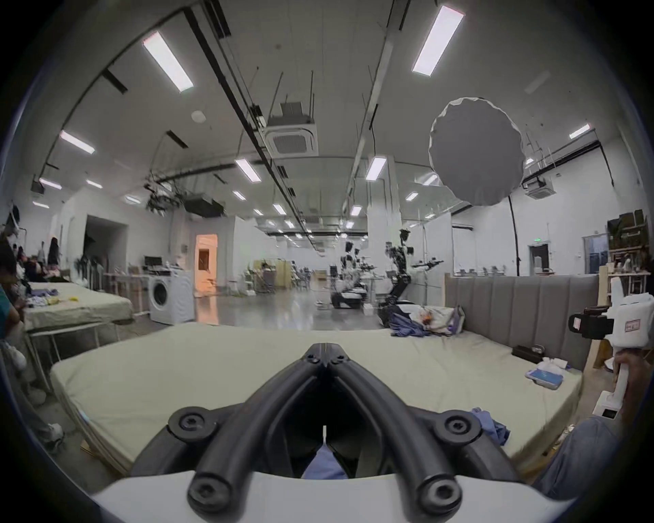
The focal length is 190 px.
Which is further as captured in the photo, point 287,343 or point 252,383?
point 287,343

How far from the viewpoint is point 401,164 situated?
674.0 centimetres

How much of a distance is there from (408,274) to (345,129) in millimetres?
4833

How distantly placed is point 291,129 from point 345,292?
141.73 inches

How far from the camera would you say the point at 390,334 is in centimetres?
110.4

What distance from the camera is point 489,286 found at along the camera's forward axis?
2.725 feet

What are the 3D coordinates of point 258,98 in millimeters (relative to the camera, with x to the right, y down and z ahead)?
(-1739, -4168, 3541)

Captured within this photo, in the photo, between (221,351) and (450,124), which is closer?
(221,351)

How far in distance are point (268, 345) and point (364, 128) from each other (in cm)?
488.2

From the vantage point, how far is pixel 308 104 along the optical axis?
13.074 ft

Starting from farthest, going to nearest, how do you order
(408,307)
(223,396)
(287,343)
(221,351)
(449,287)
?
(408,307) > (449,287) > (287,343) > (221,351) > (223,396)

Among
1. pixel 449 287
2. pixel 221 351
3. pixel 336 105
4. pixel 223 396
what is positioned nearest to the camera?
pixel 223 396

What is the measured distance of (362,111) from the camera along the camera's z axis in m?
4.203

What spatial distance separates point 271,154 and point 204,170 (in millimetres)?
2525

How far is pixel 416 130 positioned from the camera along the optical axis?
461.8cm

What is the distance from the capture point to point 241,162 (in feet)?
13.008

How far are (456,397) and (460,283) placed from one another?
89.4 cm

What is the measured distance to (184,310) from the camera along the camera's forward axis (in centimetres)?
245.2

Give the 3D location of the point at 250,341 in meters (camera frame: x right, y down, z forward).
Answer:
(-0.419, 0.435, 0.954)

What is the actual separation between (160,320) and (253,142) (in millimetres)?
3862

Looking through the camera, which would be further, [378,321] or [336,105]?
[336,105]

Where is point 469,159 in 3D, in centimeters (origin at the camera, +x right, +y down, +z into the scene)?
(106.0, -77.1, 105.8)

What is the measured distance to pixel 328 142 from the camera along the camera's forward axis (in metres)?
5.680
